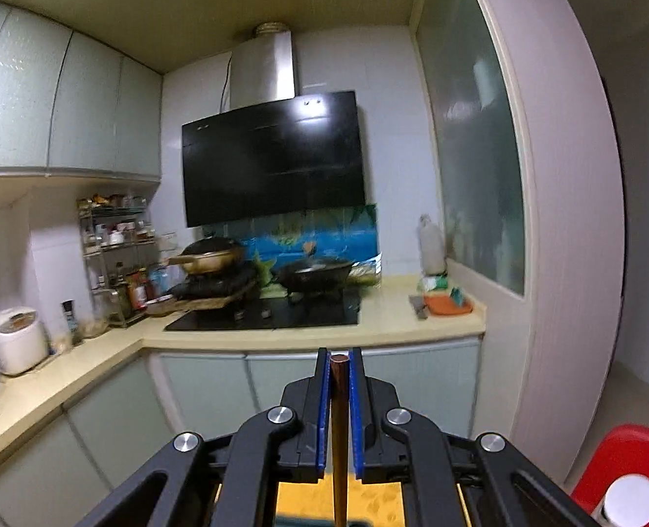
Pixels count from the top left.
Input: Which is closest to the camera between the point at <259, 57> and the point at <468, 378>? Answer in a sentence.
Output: Pretty sure it's the point at <468, 378>.
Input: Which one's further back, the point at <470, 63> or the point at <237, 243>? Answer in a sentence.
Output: My answer is the point at <237, 243>.
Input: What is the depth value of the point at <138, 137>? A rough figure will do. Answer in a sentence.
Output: It's about 1.2 m away.
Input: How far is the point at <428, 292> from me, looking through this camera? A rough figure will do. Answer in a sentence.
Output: It's about 1.2 m away.
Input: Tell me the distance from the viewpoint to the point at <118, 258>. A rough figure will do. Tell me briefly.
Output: 1.2 m, roughly.
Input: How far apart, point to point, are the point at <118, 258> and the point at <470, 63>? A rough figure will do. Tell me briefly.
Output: Straight line: 1.6 m.
